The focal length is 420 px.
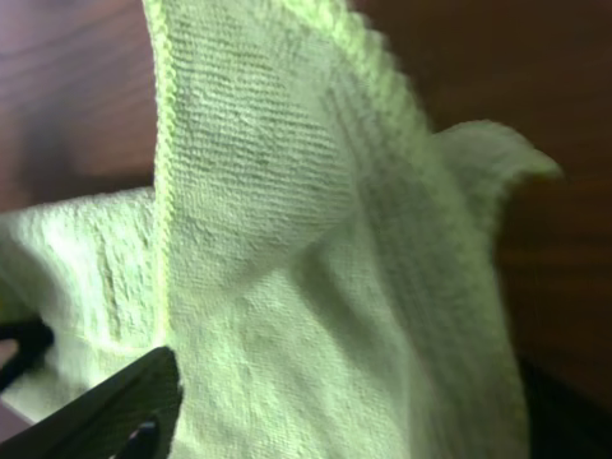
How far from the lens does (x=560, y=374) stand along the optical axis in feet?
0.276

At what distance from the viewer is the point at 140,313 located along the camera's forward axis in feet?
0.516

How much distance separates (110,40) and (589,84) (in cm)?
19.4

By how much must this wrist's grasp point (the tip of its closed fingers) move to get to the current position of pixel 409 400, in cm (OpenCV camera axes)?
(2.0, 0.6, 0.0)

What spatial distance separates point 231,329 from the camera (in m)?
0.132

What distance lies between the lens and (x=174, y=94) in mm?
133

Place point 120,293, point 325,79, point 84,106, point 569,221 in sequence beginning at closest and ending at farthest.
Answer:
point 569,221, point 325,79, point 120,293, point 84,106

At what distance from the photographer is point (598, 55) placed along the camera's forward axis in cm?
7.8

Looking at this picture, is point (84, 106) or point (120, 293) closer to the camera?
point (120, 293)

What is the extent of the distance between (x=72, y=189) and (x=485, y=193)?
0.207 metres

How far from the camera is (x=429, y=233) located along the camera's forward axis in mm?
89

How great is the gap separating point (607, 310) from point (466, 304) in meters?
0.027

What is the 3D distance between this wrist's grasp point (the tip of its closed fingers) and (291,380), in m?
0.027

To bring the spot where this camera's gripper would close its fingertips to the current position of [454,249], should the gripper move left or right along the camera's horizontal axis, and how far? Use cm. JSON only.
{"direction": "right", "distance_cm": 2.7}

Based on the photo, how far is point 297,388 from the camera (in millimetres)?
118

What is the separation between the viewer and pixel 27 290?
0.686ft

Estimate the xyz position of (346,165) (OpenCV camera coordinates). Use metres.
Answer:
(0.010, -0.016, 0.102)

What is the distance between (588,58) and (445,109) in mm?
30

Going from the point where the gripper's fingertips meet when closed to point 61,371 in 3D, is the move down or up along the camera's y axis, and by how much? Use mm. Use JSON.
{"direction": "down", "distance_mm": 36}

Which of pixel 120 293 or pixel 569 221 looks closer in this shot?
pixel 569 221

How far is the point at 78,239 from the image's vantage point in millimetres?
168

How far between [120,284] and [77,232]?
0.030m

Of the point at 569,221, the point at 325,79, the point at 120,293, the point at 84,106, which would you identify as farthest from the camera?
the point at 84,106

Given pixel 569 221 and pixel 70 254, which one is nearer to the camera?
pixel 569 221

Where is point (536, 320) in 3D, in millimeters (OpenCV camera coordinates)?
(50, 20, 87)

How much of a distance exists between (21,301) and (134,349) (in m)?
0.095

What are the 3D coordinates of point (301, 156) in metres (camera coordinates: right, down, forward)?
(-0.001, -0.020, 0.111)
